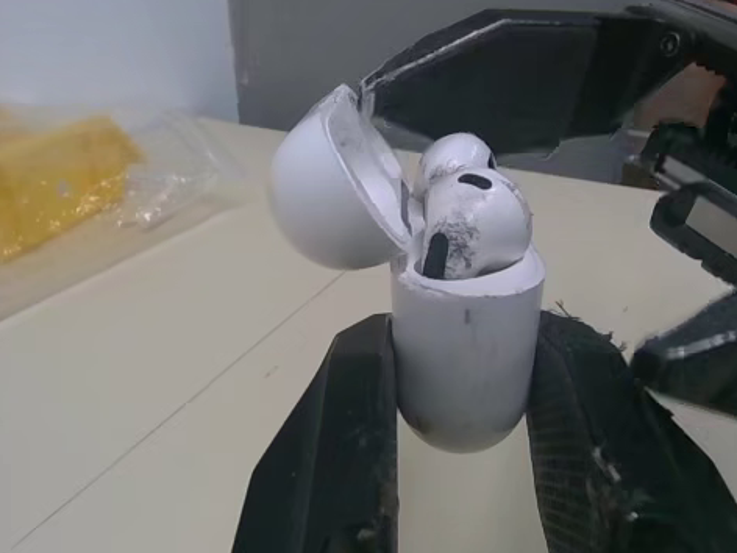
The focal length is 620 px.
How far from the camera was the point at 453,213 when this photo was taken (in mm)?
75

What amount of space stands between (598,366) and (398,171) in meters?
0.035

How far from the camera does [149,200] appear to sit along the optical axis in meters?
0.489

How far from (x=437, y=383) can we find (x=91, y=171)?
468 millimetres

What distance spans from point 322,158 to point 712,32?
9.3 cm

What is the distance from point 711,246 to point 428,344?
77 mm

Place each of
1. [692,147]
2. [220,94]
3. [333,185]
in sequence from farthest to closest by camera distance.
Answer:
[220,94], [692,147], [333,185]

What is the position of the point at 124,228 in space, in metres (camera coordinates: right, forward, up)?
(-0.190, 0.491, 0.037)

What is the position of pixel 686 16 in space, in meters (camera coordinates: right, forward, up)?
(0.065, 0.121, 0.053)

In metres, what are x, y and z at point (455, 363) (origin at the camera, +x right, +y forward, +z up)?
(0.011, 0.074, -0.010)

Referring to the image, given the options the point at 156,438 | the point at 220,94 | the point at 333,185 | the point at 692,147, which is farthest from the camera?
the point at 220,94

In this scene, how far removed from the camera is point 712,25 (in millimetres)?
119

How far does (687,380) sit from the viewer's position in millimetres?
75

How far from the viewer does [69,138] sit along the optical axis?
0.471m

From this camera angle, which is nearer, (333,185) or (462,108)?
(333,185)

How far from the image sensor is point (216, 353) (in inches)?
13.72

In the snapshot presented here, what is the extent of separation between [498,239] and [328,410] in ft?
0.094

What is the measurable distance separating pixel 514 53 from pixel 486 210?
38mm

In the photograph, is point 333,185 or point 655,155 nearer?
point 333,185

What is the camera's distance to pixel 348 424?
2.67 inches

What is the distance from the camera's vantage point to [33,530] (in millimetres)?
246

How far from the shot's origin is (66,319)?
0.381m

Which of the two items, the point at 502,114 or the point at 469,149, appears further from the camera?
the point at 502,114
